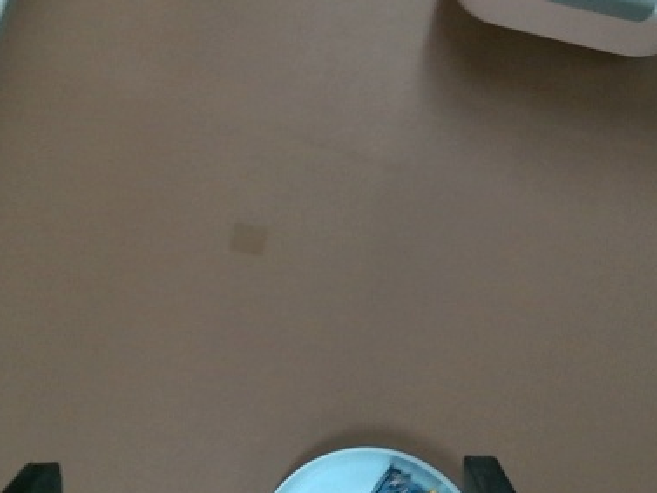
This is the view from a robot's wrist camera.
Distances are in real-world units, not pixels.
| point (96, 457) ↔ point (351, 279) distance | 0.260 metres |
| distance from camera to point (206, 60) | 0.581 metres |
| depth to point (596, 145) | 0.547 metres |
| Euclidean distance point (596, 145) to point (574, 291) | 0.120 metres |
